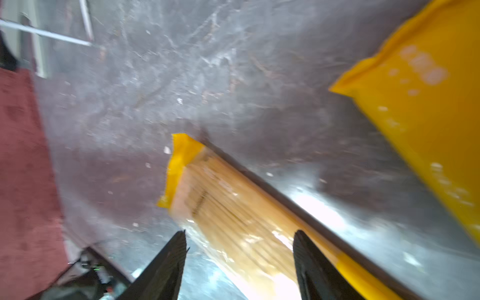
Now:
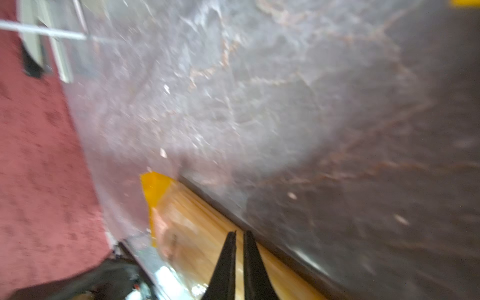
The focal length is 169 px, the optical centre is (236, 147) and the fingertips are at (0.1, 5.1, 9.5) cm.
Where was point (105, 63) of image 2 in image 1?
[111, 70]
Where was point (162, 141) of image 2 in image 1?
[167, 140]
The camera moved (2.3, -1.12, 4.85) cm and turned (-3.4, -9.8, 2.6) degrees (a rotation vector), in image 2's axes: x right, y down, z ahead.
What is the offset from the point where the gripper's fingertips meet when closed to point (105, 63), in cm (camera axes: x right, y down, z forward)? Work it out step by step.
In image 1: (111, 70)
Lens distortion: small
With the camera's turn undone = (111, 70) rotated by (3.4, 9.8, -2.6) degrees = (145, 71)
Shift in x = 145 - 105 = 40 px
Pixels from centre = 145 - 236 = -91 px
Depth = (focal length × move right - pixels from centre × move ahead) / shift = (169 × 2.3 - (-91) × 4.85) / 40 = (388.7 - (-441.35)) / 40 = 830.05 / 40 = 20.8 cm
Right of the camera ≈ -16.3 cm
Down from the camera ≈ -9.7 cm
From the fingertips = (right, down, depth) - fingertips = (-16.3, -9.7, 20.8) - (0.1, 5.1, 9.5) = (-16.4, -14.8, 11.3) cm
Between the fingers? no
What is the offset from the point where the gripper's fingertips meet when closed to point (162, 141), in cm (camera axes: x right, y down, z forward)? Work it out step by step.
In image 1: (167, 140)
Lens distortion: small
With the camera's turn undone = (167, 140) rotated by (3.4, 9.8, -2.6) degrees = (198, 133)
Shift in x = 198 - 162 = 36 px
Pixels from centre = 198 - 236 = -38 px
Depth = (focal length × move right - pixels from centre × move ahead) / shift = (169 × 2.3 - (-38) × 4.85) / 36 = (388.7 - (-184.3)) / 36 = 573 / 36 = 15.9 cm
Right of the camera = (x - centre x) × depth / focal length = (162 - 236) × 15.9 / 169 = -7.0 cm
Down from the camera = (y - centre y) × depth / focal length = (141 - 147) × 15.9 / 169 = -0.6 cm
From the fingertips = (right, down, depth) - fingertips = (-7.0, -0.6, 15.9) - (0.1, 5.1, 9.5) = (-7.1, -5.7, 6.4) cm
Between the fingers? no
